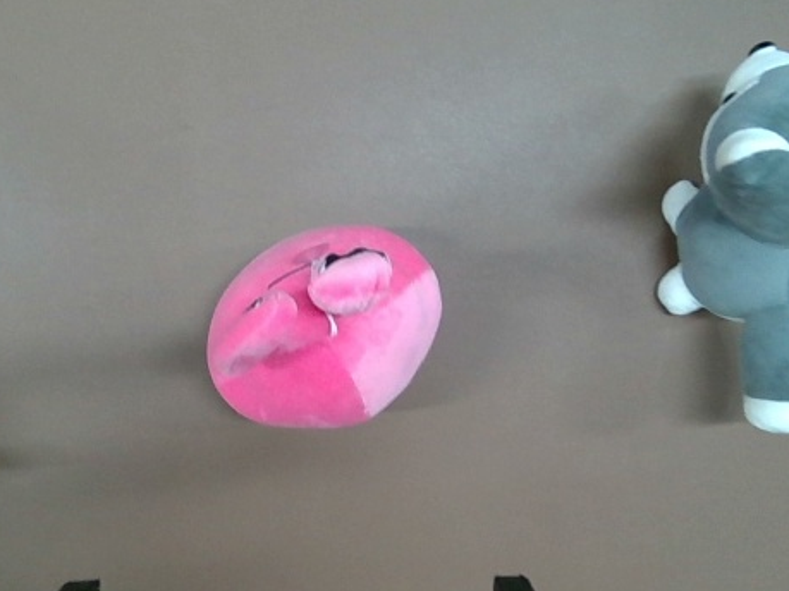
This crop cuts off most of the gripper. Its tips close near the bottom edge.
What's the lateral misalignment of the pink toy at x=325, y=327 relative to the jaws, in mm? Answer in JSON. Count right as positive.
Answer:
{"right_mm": 2}
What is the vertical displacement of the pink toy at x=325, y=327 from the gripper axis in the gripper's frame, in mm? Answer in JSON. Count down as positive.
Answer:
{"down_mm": -41}
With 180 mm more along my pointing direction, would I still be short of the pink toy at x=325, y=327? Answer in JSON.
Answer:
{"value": true}
